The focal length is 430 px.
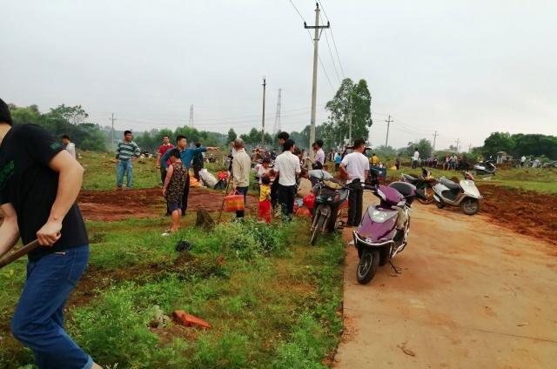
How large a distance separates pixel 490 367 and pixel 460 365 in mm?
235

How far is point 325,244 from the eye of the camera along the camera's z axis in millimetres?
6969

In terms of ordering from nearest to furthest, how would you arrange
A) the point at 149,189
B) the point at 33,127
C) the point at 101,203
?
the point at 33,127 → the point at 101,203 → the point at 149,189

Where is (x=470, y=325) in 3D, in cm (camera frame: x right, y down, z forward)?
(192, 142, 427)

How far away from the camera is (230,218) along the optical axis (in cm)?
915

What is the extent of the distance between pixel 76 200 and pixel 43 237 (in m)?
0.27

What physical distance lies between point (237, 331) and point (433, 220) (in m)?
7.19

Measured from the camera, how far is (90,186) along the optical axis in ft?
44.3

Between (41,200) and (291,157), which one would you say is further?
(291,157)

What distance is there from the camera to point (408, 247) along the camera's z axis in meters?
7.16

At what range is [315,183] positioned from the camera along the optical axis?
783 cm

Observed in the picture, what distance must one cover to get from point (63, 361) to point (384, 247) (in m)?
4.01

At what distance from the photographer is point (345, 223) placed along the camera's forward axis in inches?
337

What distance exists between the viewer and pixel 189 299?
439 cm

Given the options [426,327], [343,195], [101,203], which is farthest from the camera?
[101,203]

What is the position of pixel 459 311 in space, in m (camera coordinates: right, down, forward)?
(1.95, 1.38, 4.62)

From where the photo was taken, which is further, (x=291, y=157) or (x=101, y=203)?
(x=101, y=203)

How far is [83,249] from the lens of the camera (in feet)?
8.20

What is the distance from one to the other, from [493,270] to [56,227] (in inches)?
229

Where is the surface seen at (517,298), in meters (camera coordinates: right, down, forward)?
(2.83, 1.35, 5.05)

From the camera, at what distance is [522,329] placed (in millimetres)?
4234

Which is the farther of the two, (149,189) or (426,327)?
(149,189)

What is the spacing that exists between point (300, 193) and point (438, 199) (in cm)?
408
